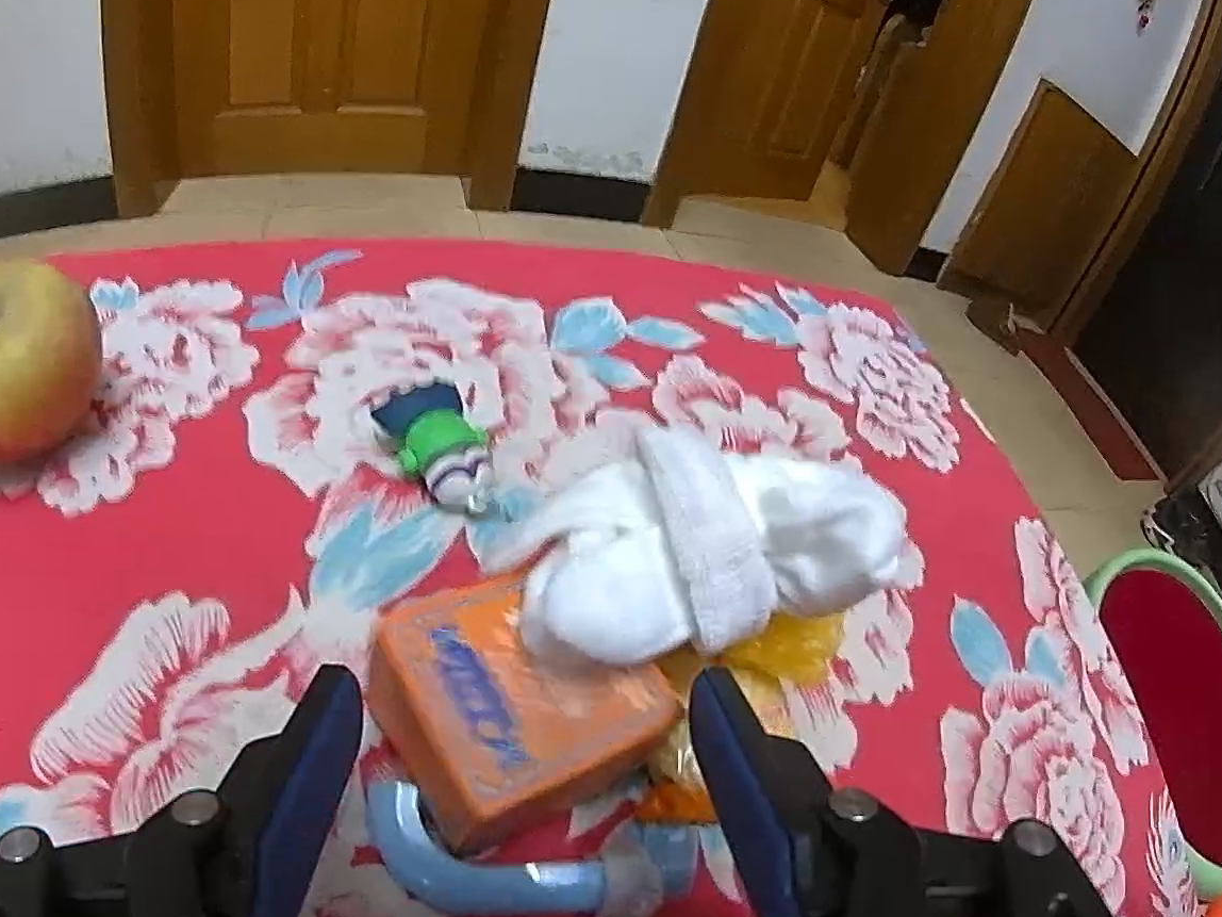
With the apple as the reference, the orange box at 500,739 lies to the right in the picture.
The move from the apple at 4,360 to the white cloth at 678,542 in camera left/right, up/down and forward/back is 18 cm right, 5 cm down and 2 cm back.
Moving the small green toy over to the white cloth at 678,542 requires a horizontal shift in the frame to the right.
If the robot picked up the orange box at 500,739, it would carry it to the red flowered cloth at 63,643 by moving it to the left in the frame.
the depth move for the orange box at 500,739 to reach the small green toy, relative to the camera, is farther
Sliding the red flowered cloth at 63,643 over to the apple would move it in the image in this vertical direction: up.
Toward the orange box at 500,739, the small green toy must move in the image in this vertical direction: down.
